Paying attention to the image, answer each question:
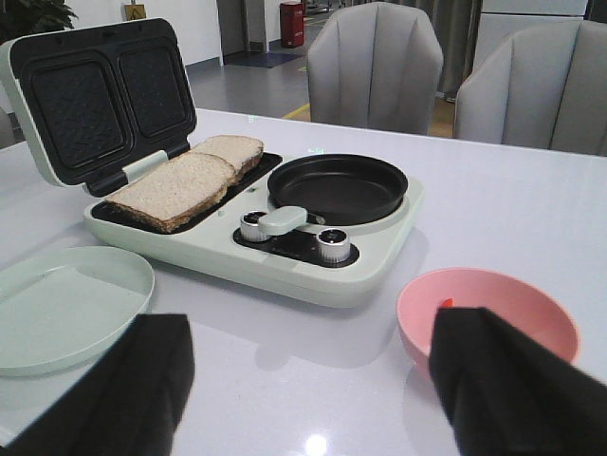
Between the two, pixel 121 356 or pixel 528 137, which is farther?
pixel 528 137

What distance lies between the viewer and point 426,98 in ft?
5.379

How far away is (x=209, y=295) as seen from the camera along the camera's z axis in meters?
0.486

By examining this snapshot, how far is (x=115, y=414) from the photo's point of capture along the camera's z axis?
0.072 meters

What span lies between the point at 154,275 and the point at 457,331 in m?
0.428

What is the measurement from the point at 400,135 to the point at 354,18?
974 mm

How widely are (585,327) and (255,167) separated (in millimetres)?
420

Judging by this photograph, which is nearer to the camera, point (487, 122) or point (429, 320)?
point (429, 320)

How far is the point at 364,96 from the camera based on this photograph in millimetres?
1790

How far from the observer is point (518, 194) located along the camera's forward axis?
26.69 inches

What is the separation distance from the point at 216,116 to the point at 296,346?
74.7cm

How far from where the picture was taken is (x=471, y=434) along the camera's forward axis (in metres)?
0.079

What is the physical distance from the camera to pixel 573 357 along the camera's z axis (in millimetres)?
327

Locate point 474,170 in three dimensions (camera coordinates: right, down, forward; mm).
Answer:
(280, -75, 756)

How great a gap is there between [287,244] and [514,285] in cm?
20.6

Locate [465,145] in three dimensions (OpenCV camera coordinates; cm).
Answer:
(30.1, -13.0, 85.8)

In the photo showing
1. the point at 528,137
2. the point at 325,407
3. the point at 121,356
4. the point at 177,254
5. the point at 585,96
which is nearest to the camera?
the point at 121,356

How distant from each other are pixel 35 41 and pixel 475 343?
0.545 metres

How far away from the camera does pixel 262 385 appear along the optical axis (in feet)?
1.261

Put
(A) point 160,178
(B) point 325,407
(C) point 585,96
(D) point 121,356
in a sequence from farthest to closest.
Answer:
(C) point 585,96 → (A) point 160,178 → (B) point 325,407 → (D) point 121,356

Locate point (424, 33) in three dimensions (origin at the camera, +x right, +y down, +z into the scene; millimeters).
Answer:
(425, -630, 1620)

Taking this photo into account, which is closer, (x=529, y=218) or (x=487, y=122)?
(x=529, y=218)

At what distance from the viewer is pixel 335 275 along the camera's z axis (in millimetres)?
412
